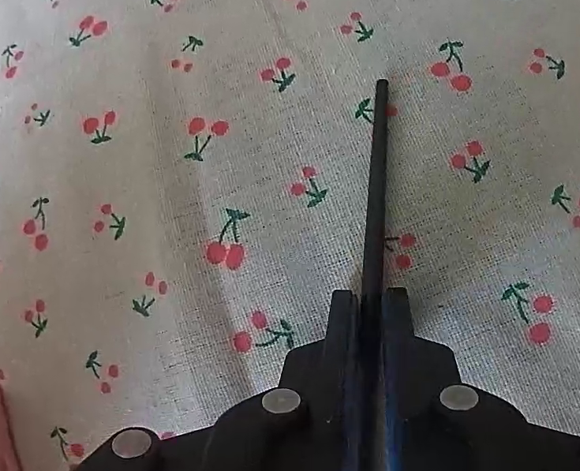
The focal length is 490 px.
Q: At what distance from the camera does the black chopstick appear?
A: The depth is 0.136 m.
